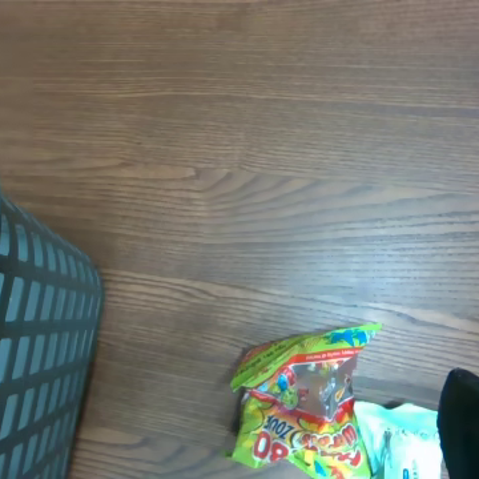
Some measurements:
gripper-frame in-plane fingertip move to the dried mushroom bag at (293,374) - Right: 8 centimeters and down: 20 centimeters
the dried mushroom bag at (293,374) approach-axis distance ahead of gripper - 22 centimeters
